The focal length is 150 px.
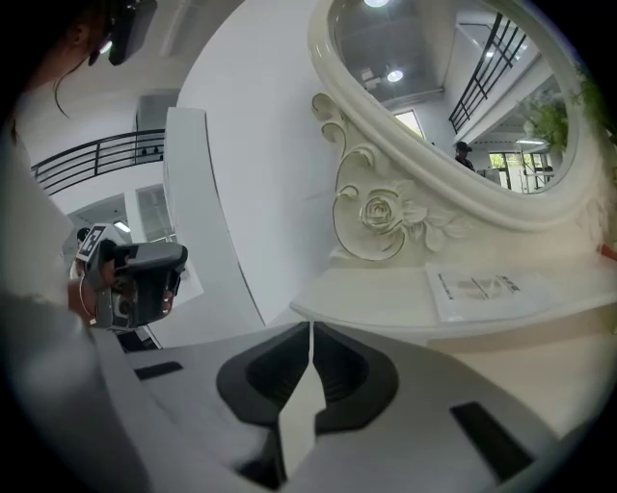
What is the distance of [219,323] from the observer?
710 mm

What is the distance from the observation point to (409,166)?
15.5 centimetres

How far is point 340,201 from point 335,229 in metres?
0.049

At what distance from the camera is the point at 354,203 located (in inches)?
8.84

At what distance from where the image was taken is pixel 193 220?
0.636m

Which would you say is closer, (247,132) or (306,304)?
(306,304)

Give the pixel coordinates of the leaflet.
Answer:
(482,287)

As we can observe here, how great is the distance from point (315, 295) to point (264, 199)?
40.7 centimetres

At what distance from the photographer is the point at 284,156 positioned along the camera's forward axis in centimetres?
37.3

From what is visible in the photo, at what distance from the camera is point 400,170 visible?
6.58 inches

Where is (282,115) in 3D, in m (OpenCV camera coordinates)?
(-0.080, -0.384, 0.325)

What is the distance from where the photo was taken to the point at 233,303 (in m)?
0.787

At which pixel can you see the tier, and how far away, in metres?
(386, 289), 0.175 metres

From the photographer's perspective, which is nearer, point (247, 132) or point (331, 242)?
point (331, 242)

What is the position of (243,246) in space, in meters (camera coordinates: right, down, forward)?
(-0.346, -0.016, 0.707)

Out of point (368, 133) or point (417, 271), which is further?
point (417, 271)

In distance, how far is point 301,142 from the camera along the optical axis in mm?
327

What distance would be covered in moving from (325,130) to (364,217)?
0.161 metres

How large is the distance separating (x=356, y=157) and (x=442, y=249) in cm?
18.6
